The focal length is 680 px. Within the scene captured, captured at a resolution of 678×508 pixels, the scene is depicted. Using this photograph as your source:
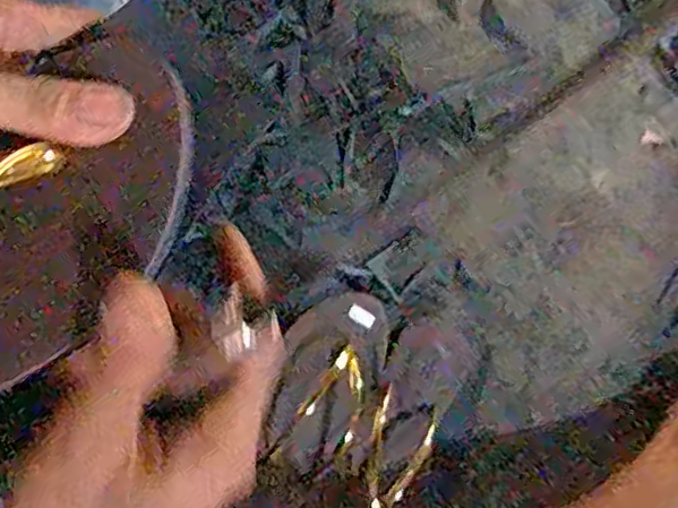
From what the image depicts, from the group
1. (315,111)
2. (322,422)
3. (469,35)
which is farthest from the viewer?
(469,35)

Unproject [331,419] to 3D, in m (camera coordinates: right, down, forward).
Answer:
(-0.009, 0.146, 0.626)

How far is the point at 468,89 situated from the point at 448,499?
418 mm

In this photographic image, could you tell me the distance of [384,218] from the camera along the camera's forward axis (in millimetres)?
709

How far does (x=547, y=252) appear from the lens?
0.752 meters

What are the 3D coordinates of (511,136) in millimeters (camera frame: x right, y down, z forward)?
(185, -130, 771)

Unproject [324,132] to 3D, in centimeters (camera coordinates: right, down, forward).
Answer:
(-1.6, -12.5, 70.0)

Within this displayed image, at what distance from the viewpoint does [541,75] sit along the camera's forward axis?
0.788m

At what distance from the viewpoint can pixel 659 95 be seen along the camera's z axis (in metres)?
0.798

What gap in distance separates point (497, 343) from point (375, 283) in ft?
0.437

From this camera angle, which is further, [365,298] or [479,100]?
[479,100]

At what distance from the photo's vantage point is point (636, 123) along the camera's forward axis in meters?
0.792

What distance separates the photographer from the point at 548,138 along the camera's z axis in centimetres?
77.9

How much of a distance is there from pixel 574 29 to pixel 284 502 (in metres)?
0.594

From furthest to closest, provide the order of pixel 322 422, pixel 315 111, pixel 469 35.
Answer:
pixel 469 35 > pixel 315 111 > pixel 322 422

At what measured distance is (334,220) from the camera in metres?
0.686

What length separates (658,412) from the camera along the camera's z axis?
27.36 inches

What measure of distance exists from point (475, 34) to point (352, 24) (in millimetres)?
142

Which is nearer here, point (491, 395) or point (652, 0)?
point (491, 395)

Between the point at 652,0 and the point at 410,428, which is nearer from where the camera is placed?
the point at 410,428

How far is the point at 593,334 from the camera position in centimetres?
73.0

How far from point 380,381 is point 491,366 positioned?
0.115 m

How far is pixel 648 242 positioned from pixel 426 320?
0.263m
